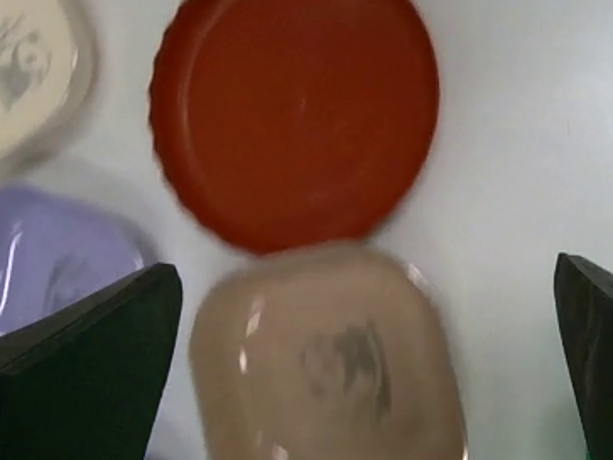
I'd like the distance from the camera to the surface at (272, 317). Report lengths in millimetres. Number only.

377

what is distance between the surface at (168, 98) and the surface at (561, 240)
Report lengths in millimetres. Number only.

237

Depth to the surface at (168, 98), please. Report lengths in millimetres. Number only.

401

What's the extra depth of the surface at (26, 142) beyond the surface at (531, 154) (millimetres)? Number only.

112

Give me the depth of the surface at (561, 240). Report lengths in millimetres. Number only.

320

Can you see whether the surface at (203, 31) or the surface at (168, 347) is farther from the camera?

surface at (203, 31)

